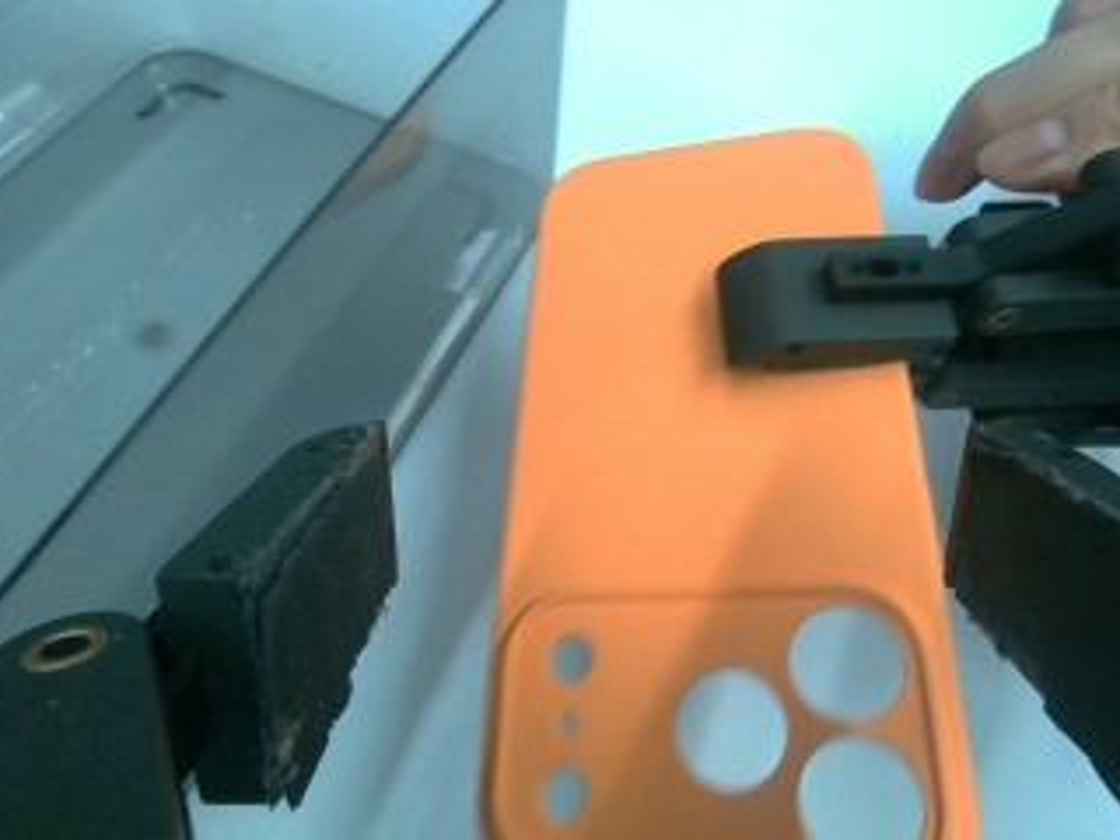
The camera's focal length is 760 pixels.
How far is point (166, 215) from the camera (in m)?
0.243
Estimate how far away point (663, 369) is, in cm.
14.4
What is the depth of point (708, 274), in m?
0.153
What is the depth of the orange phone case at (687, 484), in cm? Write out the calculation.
Actual span ≈ 7.1 cm
Edges: (512, 487), (921, 482)
Span in the image = sqrt((921 - 512)^2 + (487 - 482)^2) = 409 px
Depth = focal length * actual span / span in the image = 760 * 7.1 / 409 = 13.2 cm
